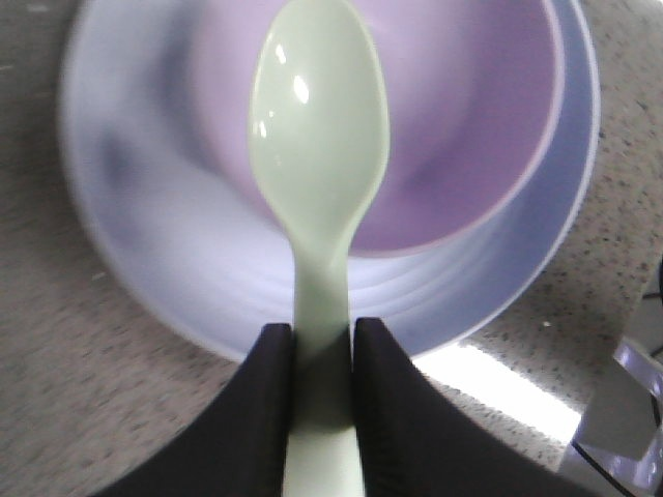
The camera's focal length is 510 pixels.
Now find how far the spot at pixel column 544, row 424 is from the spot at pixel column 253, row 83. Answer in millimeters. 223 millimeters
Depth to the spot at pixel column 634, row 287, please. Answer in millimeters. 261 millimeters
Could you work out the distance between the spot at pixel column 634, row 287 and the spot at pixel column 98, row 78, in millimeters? 273 millimeters
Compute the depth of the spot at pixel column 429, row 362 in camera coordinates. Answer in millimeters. 251 millimeters
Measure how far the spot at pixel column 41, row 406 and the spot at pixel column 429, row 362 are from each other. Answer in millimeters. 179 millimeters
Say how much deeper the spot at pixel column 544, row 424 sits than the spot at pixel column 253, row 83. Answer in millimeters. 117 millimeters
